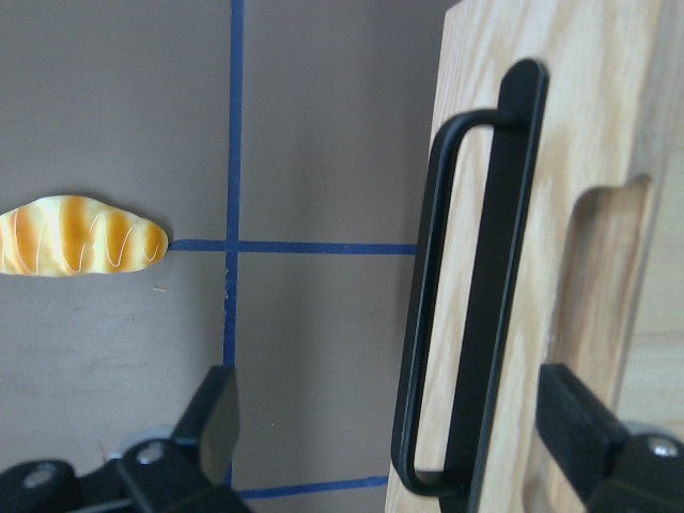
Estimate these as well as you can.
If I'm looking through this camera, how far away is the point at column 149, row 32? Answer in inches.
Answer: 13.5
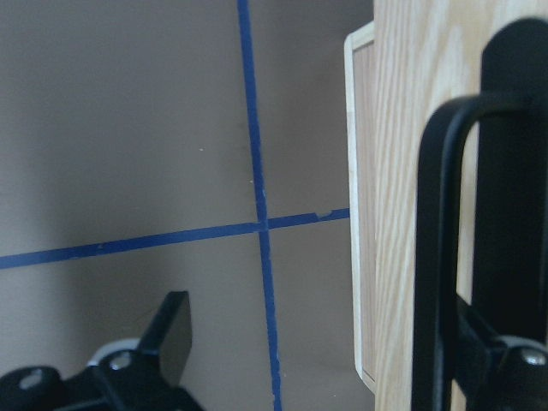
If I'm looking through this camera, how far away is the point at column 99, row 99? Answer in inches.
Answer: 11.2
